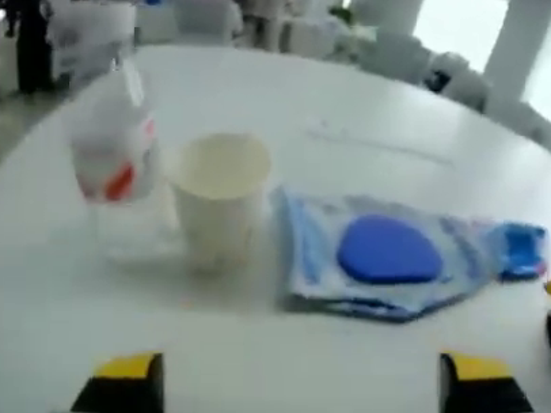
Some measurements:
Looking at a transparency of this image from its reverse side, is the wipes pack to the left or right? left
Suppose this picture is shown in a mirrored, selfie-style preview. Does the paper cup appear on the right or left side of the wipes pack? right
